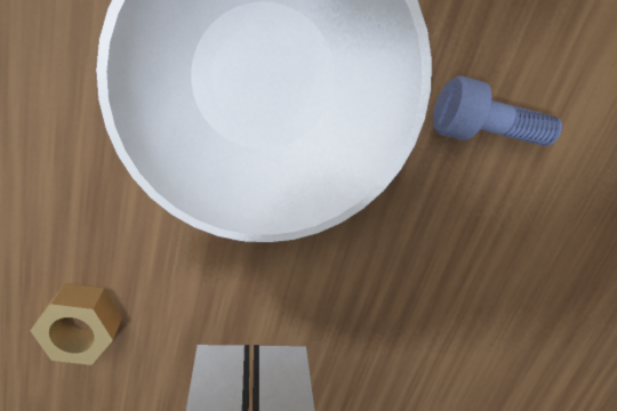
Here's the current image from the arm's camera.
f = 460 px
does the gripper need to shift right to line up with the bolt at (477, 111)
Yep.
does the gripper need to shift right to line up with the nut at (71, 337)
Nope.
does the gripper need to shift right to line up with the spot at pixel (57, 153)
Nope.
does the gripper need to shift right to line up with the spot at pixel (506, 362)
Yep.
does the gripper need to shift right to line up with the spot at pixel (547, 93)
Yep.
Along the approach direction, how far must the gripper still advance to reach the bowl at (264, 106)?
8.1 cm.
